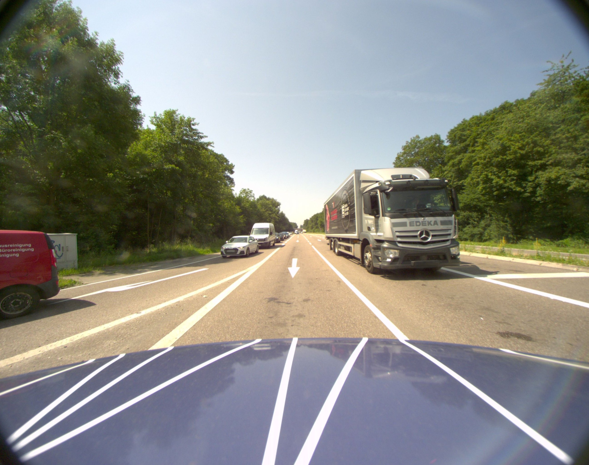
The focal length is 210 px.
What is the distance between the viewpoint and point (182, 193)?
63.2 ft

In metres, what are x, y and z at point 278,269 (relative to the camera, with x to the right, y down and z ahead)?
(-0.78, 1.56, 9.27)

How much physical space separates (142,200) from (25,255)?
16.5 metres

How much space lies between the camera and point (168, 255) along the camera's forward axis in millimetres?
13661

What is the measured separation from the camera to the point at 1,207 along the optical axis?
873 cm

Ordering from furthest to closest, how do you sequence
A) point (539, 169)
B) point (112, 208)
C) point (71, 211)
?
point (539, 169) > point (112, 208) > point (71, 211)

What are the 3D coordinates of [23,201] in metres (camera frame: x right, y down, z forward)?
(-12.28, -1.51, 9.36)

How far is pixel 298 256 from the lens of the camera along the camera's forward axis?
45.0ft

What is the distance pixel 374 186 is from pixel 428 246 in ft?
8.48

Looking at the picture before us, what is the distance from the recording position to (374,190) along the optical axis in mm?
6751

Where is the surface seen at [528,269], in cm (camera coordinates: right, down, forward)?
(846, 125, 750)

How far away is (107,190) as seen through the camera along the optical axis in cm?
1222

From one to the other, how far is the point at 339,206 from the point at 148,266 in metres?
11.0

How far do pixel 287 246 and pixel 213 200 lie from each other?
1160cm

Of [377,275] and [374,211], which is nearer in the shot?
[374,211]

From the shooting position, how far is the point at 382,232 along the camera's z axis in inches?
248

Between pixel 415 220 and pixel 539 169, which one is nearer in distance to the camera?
pixel 415 220

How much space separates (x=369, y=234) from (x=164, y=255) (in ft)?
42.6

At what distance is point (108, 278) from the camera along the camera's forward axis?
847 cm

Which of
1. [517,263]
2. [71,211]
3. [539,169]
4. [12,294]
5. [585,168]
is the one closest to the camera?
[12,294]

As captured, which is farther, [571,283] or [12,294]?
[571,283]

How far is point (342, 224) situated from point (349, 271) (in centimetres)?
290

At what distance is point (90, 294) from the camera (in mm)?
6246
